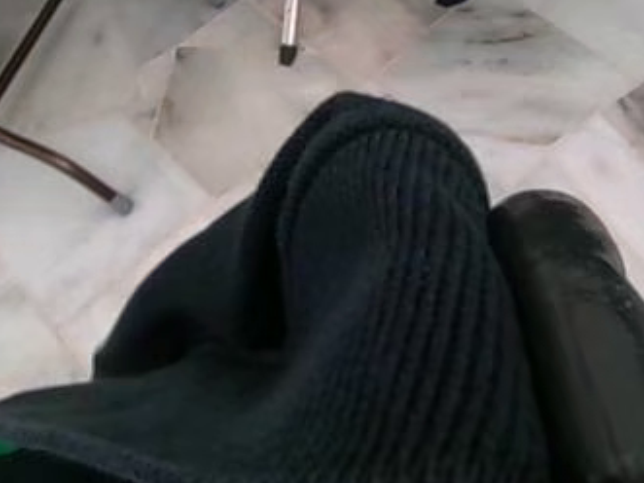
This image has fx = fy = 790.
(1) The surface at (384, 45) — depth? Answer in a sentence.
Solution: In this image, the depth of the surface at (384, 45) is roughly 1292 mm.
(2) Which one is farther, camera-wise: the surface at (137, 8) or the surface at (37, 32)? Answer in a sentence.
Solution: Checking the surface at (137, 8) against the surface at (37, 32), the farther from the camera turns out to be the surface at (137, 8).
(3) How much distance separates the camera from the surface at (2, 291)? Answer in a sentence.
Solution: From the look of it, the surface at (2, 291) is 1081 mm from the camera.
